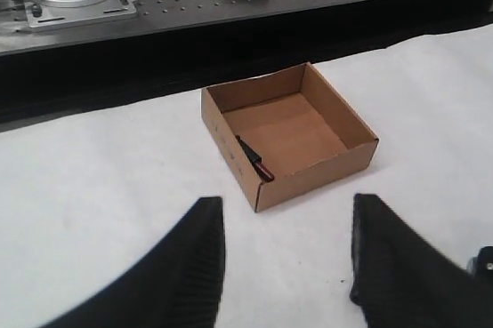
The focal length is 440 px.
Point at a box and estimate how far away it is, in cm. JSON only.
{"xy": [310, 138], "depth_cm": 52.9}
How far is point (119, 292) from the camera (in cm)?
7.3
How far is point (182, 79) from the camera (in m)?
0.60
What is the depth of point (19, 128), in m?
0.49
